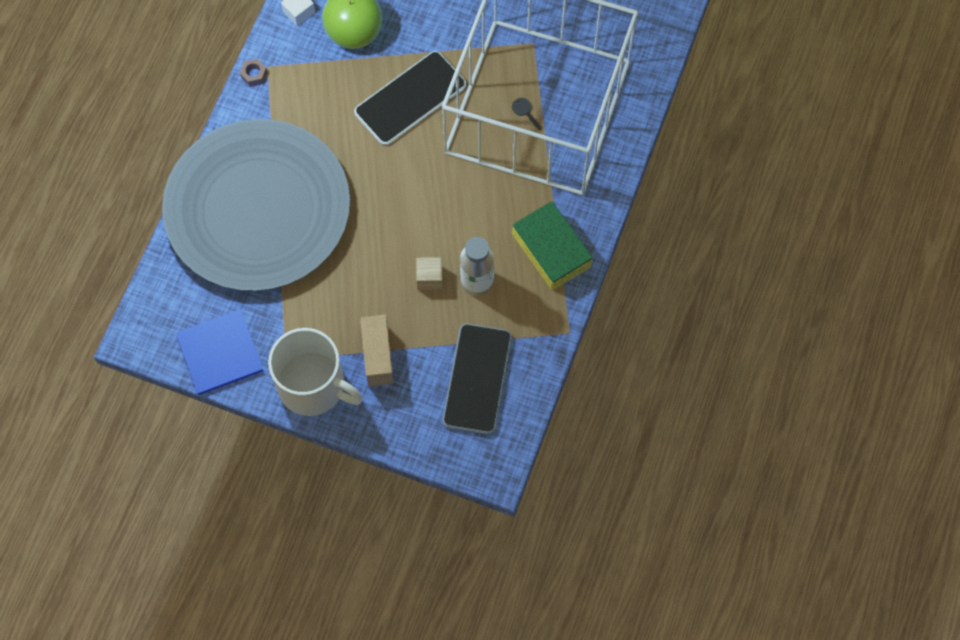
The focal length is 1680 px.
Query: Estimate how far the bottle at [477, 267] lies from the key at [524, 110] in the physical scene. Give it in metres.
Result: 0.3 m
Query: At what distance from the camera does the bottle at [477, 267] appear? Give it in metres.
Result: 2.1 m
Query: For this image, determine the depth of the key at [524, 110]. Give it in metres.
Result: 2.3 m
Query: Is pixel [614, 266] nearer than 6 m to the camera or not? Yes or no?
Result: yes
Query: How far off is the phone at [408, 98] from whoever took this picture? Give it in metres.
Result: 2.3 m
